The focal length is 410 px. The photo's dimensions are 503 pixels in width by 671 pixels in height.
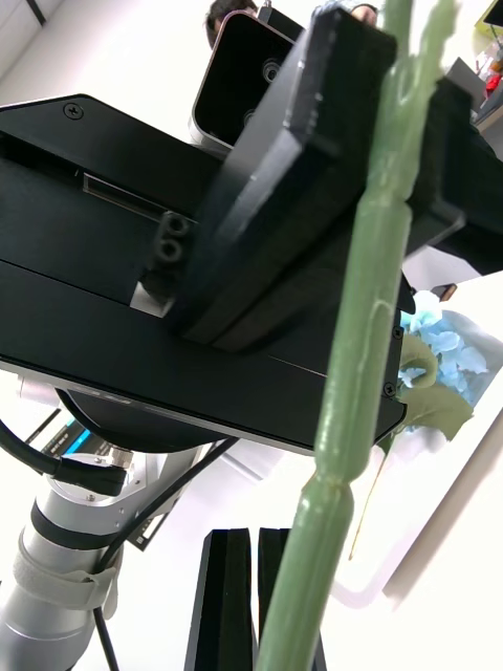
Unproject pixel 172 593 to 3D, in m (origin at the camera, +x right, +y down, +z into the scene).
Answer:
(-0.405, 1.411, 2.239)

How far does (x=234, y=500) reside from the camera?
89.14 inches

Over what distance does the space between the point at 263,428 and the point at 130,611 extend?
8.717ft

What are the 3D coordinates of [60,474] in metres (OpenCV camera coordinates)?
(-0.071, 0.053, 0.157)

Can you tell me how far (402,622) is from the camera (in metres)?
0.41

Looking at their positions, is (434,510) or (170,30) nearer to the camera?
(434,510)

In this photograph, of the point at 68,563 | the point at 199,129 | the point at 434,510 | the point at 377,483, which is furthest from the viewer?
the point at 377,483

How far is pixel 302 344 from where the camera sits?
103 mm

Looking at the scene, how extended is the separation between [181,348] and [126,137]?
0.05m

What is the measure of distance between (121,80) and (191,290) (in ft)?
8.22

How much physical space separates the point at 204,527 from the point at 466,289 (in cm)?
197.5

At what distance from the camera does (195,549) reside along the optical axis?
2249 mm

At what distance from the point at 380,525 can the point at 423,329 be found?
0.26 metres

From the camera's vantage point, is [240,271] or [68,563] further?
[68,563]

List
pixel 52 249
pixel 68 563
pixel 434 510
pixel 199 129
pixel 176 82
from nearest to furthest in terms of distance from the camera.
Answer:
1. pixel 52 249
2. pixel 199 129
3. pixel 68 563
4. pixel 434 510
5. pixel 176 82

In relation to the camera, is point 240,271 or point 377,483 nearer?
point 240,271

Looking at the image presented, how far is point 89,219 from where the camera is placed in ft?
0.30

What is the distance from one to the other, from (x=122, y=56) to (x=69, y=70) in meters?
0.28

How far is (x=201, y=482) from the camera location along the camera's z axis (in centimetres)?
223.8

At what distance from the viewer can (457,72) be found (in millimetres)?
1875

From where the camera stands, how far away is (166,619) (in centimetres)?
223.9

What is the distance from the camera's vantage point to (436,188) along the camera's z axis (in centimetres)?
4.5

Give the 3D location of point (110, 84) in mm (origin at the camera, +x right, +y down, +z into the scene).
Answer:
(-701, -1306, 2107)
